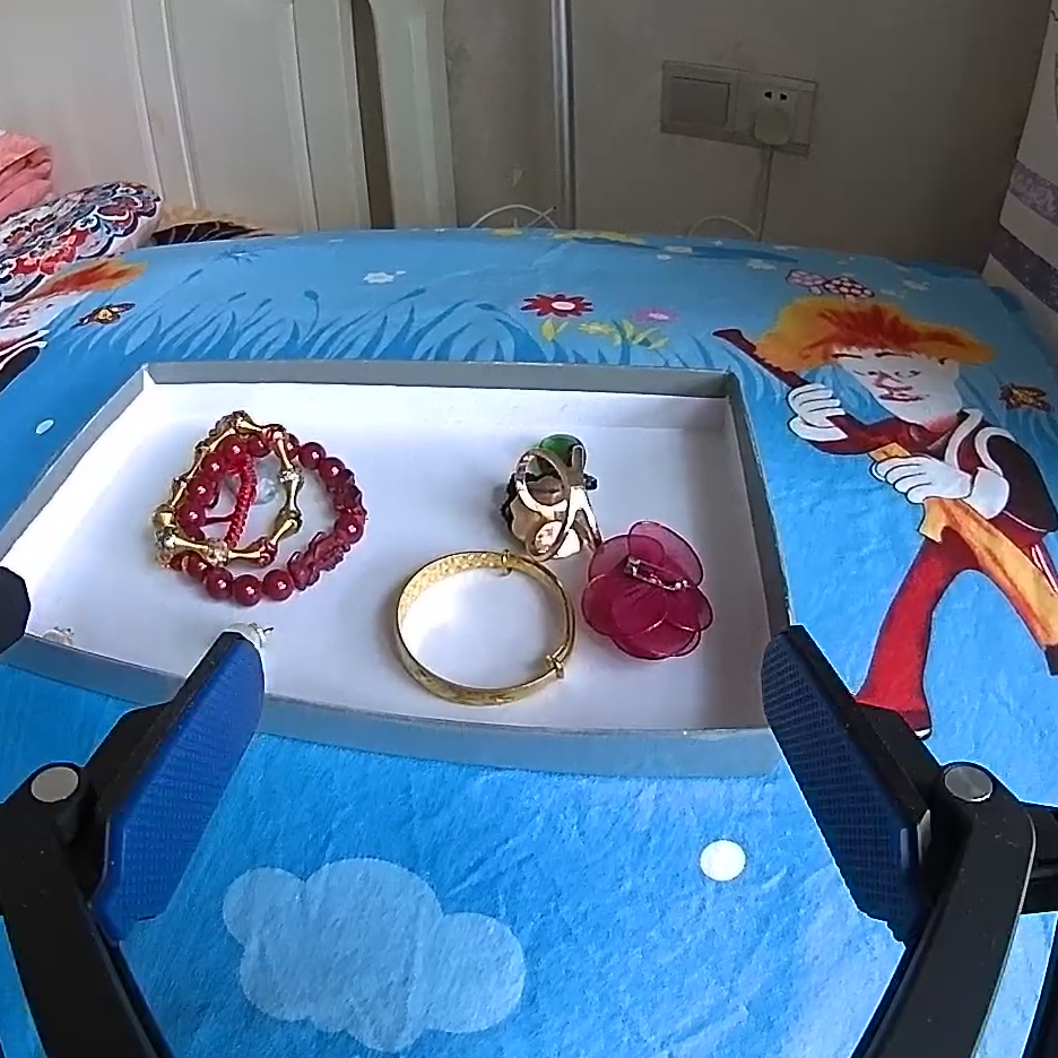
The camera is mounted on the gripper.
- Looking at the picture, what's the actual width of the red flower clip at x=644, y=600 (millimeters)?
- 44 millimeters.
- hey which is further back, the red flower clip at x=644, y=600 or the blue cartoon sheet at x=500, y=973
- The red flower clip.
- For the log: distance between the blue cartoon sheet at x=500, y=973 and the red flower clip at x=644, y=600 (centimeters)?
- 11.7 centimeters.
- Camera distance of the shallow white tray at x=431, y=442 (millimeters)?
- 302 millimeters.
